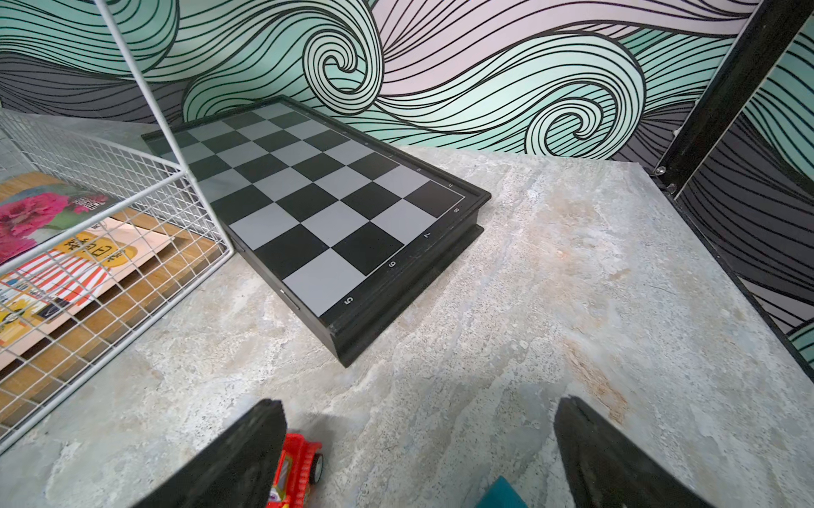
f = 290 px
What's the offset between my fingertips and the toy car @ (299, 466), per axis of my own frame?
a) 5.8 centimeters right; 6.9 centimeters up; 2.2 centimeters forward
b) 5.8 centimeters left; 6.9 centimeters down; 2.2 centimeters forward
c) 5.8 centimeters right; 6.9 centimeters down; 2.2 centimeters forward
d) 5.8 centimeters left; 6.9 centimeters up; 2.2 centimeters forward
b
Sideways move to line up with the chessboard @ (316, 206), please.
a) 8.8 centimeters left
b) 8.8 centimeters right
a
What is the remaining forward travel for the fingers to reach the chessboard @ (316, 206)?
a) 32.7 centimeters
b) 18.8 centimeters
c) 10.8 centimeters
b
